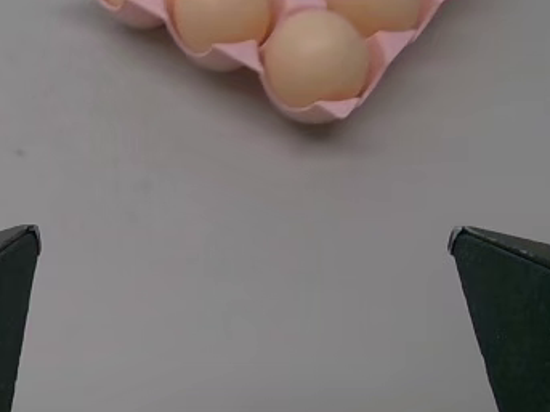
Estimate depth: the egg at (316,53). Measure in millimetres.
~225 millimetres
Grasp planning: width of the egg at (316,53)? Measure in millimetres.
~37 millimetres
